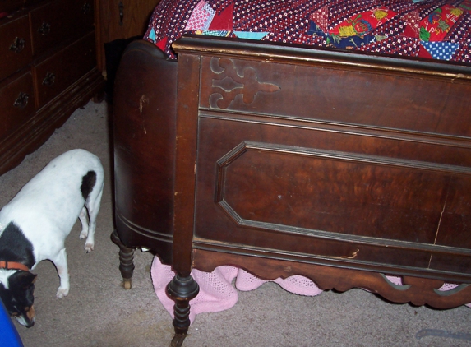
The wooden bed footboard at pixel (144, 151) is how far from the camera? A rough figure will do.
It's 195 centimetres away.
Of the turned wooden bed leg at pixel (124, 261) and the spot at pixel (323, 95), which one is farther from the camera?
Probably the turned wooden bed leg at pixel (124, 261).
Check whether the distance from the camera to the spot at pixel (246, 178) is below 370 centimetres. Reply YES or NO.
YES
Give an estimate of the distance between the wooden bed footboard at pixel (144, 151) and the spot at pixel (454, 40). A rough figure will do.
I'd say 87 centimetres.
